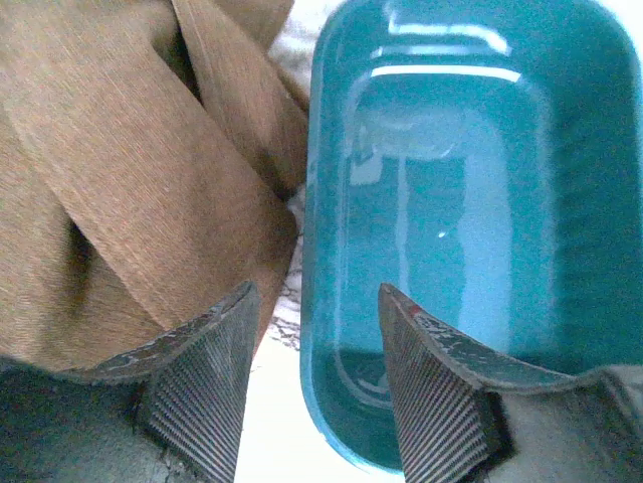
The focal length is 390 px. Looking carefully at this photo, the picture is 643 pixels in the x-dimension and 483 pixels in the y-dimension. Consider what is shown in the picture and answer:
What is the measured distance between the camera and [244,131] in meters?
0.22

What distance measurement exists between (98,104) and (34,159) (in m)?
0.04

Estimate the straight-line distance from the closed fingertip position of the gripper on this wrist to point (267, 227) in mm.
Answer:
78

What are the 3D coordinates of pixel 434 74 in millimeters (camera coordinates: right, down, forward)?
(74, -109, 255)

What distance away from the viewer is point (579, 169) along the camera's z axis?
0.24m

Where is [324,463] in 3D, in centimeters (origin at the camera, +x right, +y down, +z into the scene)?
(0.2, 13.4, 23.8)

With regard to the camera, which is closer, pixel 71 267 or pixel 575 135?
pixel 71 267

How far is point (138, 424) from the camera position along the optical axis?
0.201 ft

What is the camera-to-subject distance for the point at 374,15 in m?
0.21

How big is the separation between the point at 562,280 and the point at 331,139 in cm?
16.7

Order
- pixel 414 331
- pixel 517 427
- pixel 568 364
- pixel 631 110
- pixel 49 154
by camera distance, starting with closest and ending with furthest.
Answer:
pixel 517 427, pixel 414 331, pixel 49 154, pixel 631 110, pixel 568 364

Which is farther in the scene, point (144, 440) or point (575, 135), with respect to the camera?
point (575, 135)

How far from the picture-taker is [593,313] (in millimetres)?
225

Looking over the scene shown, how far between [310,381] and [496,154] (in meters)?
0.18

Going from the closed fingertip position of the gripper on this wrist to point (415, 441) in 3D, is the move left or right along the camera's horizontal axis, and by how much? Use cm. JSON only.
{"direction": "right", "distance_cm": 3.0}

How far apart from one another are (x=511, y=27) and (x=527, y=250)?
0.429 feet

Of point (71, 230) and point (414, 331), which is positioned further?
point (71, 230)

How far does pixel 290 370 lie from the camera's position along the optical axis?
245 mm

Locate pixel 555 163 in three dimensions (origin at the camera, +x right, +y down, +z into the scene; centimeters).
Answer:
(14.9, -5.1, 24.9)

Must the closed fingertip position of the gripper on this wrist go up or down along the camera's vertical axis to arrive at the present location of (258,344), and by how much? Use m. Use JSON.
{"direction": "down", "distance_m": 0.042}

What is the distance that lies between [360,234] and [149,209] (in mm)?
130

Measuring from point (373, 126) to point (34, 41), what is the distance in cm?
18.3

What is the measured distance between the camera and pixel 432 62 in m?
0.25

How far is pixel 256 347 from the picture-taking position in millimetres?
230

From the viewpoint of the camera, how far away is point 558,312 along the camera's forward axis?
0.24 metres

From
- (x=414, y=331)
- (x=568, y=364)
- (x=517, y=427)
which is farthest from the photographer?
(x=568, y=364)

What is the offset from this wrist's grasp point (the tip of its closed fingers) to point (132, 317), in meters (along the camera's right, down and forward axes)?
(-0.074, 0.014, 0.016)
